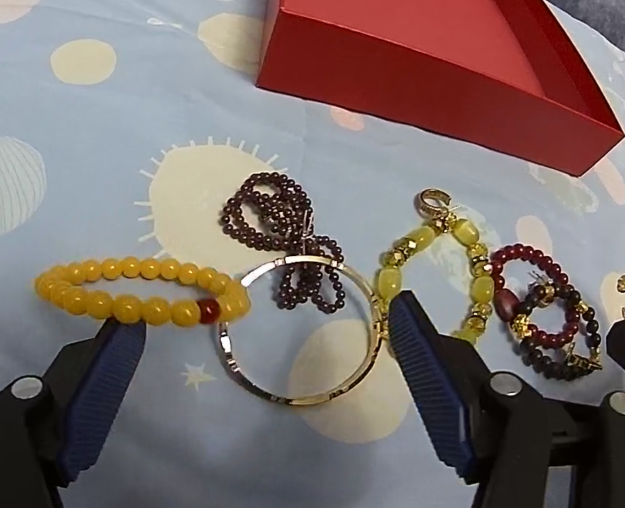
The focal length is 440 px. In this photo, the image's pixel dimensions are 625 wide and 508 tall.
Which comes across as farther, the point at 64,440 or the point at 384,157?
the point at 384,157

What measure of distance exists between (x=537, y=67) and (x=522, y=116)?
14.8 centimetres

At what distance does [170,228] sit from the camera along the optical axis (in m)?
0.161

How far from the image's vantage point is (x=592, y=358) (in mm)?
206

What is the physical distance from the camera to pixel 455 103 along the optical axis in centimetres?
21.3

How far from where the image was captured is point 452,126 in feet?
0.757

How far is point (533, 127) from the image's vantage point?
0.228 metres

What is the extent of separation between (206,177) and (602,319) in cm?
24.1

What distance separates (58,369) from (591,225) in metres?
0.306

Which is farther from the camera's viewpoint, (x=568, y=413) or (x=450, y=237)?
(x=450, y=237)

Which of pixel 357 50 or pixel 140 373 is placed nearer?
pixel 140 373

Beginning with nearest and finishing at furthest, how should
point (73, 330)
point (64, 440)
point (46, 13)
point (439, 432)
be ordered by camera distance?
point (64, 440)
point (439, 432)
point (73, 330)
point (46, 13)

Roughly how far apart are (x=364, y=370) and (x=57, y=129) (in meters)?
0.162

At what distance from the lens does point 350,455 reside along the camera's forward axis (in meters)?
0.149

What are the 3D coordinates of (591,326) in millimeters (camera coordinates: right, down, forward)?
(157, 47, 209)

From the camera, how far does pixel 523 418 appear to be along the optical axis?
73mm

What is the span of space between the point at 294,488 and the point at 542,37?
14.84 inches

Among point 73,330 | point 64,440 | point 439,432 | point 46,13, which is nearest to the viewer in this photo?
point 64,440

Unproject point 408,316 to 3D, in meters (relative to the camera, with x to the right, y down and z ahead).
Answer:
(0.025, 0.017, 0.111)

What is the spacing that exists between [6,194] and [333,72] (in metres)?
0.157

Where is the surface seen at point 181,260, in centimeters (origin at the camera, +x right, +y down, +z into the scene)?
(-4.8, 0.3, 15.8)

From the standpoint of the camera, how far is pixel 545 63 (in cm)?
30.8

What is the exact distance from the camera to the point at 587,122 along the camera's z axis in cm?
22.2
